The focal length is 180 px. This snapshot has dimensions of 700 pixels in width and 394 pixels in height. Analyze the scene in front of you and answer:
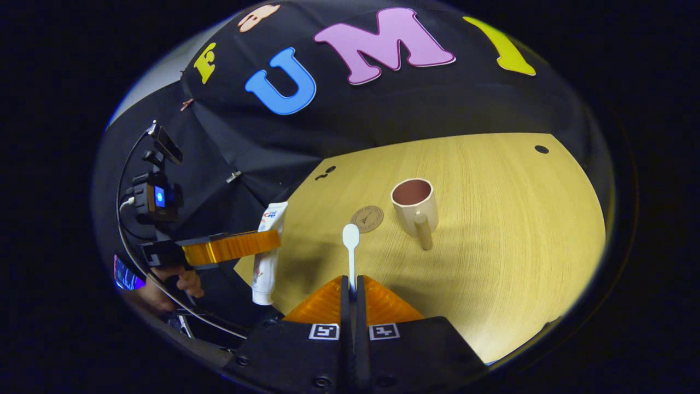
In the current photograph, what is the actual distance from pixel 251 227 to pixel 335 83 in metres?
1.03

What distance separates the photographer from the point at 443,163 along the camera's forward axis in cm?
45.6

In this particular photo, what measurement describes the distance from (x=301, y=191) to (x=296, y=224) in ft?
0.84

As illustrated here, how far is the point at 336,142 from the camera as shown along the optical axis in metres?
0.77

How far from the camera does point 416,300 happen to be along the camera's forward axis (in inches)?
8.87

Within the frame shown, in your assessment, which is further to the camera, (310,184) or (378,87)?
(310,184)

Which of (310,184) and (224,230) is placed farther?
(224,230)

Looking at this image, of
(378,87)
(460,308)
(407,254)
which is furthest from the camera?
(378,87)

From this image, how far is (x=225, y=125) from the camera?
771 millimetres

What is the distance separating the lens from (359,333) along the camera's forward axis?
6.5cm

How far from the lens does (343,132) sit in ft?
2.31

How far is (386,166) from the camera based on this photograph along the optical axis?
23.50 inches

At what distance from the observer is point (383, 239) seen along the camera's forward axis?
1.184 feet

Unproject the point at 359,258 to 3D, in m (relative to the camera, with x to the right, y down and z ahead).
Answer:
(0.020, 0.130, 0.351)

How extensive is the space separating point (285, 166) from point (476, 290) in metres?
1.04

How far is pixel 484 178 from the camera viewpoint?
13.22 inches

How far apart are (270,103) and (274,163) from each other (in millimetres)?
417

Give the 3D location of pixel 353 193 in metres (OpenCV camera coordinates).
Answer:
(0.014, -0.033, 0.555)

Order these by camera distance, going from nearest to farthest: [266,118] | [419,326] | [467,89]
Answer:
1. [419,326]
2. [467,89]
3. [266,118]

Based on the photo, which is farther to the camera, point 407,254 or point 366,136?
point 366,136

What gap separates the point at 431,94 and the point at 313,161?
71.3 centimetres

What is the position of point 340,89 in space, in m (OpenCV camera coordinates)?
(-0.030, -0.465, 0.514)

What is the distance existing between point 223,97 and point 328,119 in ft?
2.10
